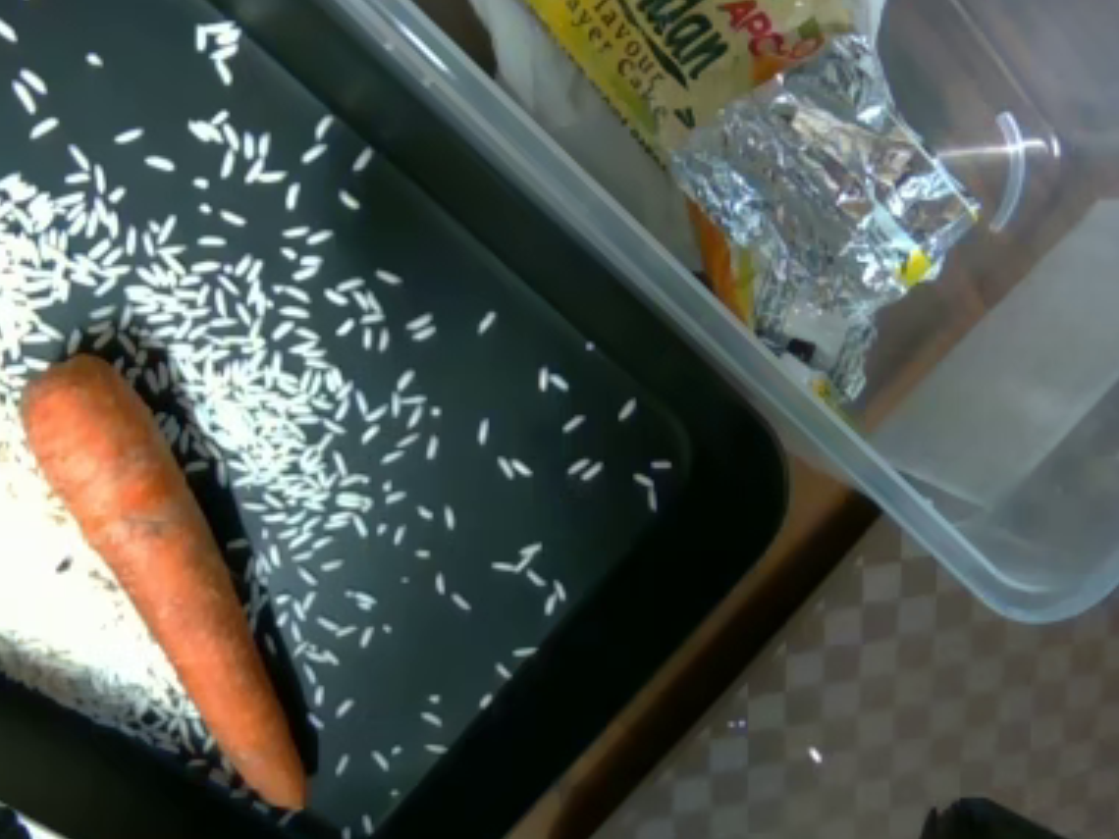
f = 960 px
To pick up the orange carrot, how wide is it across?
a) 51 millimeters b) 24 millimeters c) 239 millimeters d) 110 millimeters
b)
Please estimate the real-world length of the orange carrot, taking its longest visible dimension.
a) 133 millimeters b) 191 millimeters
a)
